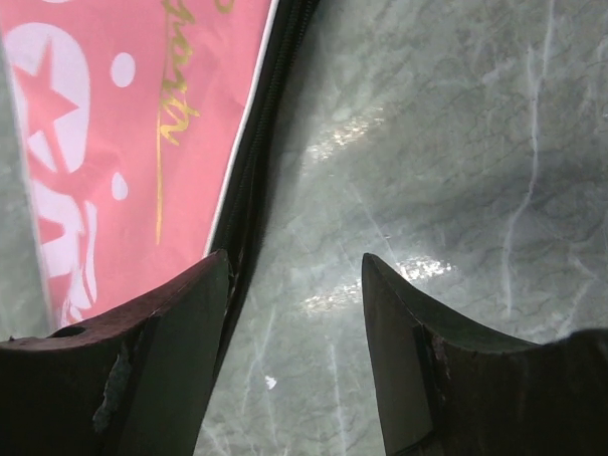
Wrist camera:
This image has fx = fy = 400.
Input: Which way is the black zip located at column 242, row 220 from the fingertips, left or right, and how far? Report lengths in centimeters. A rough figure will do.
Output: 3 cm left.
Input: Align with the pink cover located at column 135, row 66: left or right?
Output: Left.
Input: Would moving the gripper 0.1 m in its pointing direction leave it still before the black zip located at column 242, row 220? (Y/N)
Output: N.
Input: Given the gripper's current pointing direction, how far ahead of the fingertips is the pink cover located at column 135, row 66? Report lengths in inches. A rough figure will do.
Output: 4 in.
